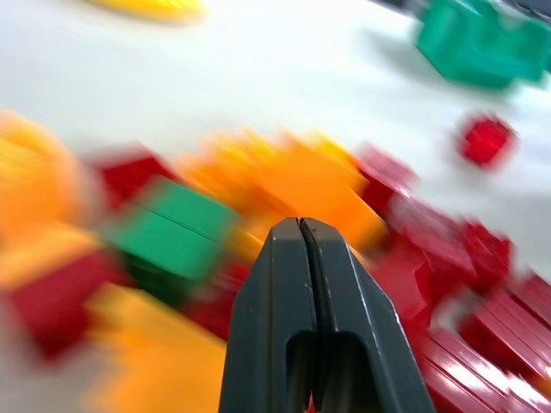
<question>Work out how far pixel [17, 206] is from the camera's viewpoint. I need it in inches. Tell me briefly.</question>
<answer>Pixel [17, 206] appears at a camera distance of 4.9 in.</answer>
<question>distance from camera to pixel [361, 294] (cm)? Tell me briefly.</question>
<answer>Seen from the camera, pixel [361, 294] lies at a depth of 6.4 cm.</answer>
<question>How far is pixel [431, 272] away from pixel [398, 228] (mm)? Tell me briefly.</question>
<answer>Pixel [431, 272] and pixel [398, 228] sit about 25 mm from each other.</answer>
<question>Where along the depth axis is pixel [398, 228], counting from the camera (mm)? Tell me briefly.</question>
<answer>Pixel [398, 228] lies at roughly 167 mm from the camera.</answer>
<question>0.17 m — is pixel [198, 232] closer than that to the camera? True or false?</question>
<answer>true</answer>
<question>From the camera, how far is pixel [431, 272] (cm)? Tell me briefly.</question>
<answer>The distance between the lens and pixel [431, 272] is 15.8 cm.</answer>
